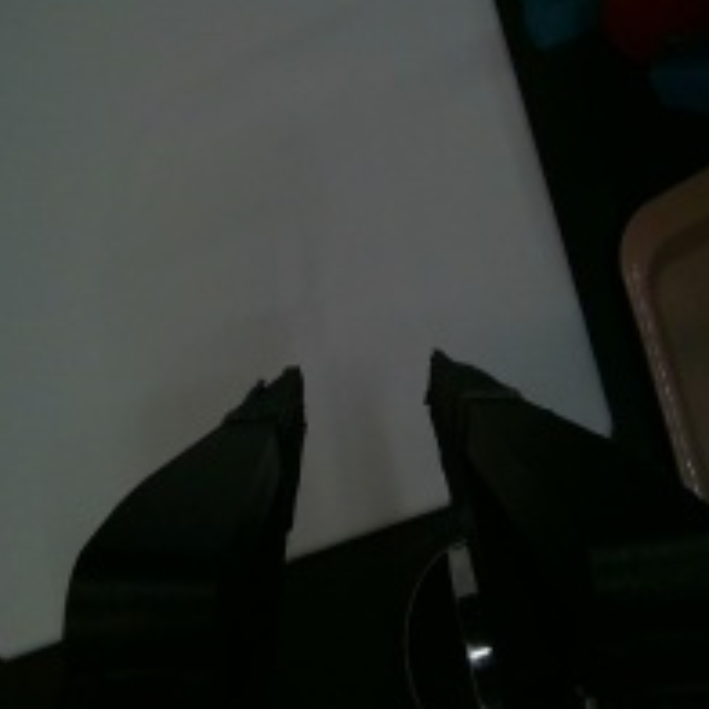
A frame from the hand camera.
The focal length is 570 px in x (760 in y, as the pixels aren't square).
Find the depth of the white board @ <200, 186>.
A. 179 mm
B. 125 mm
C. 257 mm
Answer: C
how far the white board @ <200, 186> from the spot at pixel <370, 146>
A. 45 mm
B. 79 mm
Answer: B
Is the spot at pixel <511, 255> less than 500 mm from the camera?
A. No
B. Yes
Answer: B
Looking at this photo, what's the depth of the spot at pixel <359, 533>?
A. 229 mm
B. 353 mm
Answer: A
